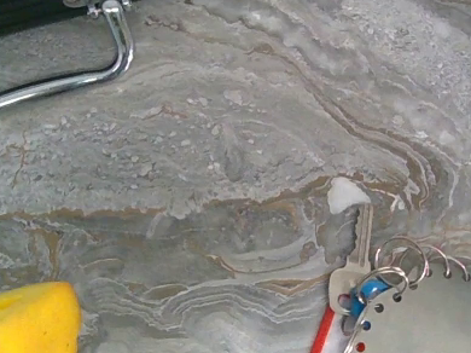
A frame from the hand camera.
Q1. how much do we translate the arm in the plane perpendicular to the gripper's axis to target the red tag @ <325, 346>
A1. Shift 0.6 centimetres right and 10.3 centimetres down.

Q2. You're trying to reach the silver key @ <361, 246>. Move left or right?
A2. Easy: right.

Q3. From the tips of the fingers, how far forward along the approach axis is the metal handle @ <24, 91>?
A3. About 12.9 centimetres, forward only.

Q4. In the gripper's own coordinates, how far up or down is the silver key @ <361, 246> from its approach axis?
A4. Move the gripper 7.7 centimetres down.

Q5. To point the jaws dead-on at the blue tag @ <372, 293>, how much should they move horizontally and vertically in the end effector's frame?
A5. It's 2.7 centimetres right and 8.7 centimetres down.

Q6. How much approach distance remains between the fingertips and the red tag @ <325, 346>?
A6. 7.7 centimetres.

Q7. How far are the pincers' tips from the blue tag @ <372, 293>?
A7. About 13.0 centimetres.

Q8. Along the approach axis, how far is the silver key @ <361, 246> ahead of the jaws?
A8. Around 11.3 centimetres forward.

